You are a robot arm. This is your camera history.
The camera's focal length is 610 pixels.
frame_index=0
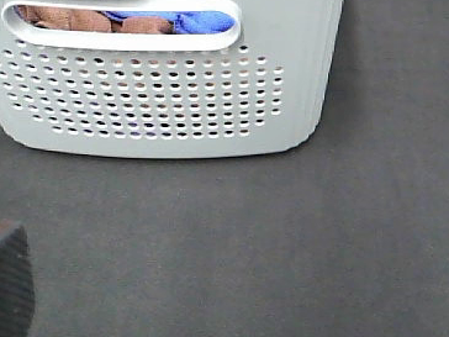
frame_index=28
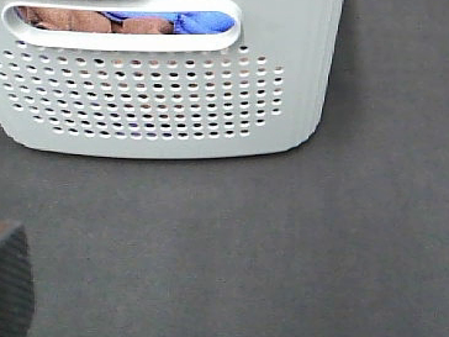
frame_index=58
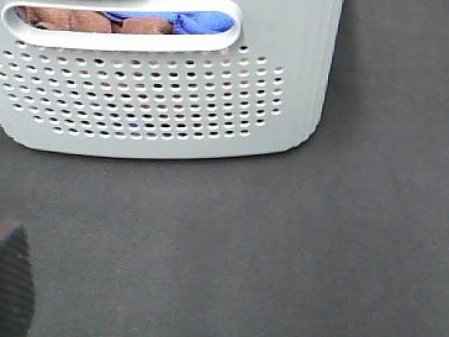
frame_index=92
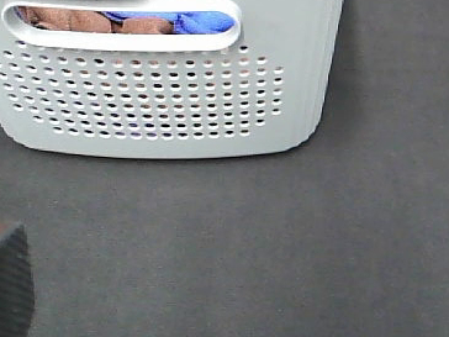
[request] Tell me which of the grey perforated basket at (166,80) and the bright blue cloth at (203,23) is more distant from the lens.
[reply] The bright blue cloth
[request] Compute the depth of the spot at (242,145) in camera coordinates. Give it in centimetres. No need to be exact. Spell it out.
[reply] Forty-two centimetres
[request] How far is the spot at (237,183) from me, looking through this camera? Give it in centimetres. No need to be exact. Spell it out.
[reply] Forty-three centimetres
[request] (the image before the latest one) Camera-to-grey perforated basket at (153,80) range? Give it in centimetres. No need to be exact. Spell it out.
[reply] Thirty-five centimetres
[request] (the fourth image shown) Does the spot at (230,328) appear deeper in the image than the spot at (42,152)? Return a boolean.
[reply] False
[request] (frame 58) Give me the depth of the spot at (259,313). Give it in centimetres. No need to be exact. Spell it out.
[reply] Thirty-eight centimetres
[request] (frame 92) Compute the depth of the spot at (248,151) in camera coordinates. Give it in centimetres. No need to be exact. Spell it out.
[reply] Forty-three centimetres
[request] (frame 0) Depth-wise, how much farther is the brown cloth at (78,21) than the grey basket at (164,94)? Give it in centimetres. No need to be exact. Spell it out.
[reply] Seven centimetres
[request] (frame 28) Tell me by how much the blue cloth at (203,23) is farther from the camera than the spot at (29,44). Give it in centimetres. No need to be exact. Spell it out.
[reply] Eight centimetres
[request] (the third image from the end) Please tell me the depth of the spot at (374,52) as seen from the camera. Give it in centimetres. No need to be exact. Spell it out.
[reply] Forty-nine centimetres
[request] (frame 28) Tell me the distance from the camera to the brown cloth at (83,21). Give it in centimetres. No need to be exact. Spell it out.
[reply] Forty-three centimetres
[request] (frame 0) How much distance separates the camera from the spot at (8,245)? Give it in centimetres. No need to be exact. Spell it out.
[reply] Eleven centimetres
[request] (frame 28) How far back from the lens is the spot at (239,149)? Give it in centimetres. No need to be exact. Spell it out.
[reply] Forty-two centimetres
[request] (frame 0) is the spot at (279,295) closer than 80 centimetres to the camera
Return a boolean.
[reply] True
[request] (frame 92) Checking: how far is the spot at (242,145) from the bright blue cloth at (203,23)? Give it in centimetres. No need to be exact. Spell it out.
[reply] Nine centimetres
